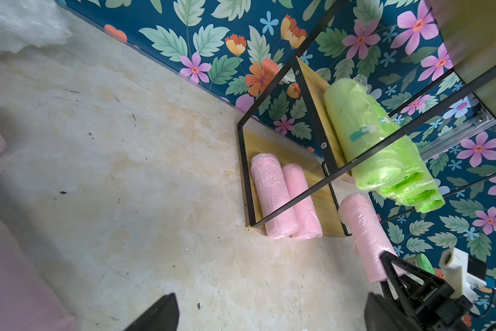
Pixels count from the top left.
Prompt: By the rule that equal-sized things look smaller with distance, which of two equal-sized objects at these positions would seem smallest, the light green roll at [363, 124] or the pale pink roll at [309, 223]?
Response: The pale pink roll.

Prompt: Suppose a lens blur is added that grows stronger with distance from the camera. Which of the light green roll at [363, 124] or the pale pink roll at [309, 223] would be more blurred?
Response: The pale pink roll.

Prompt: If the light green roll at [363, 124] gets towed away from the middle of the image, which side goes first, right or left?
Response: Right.

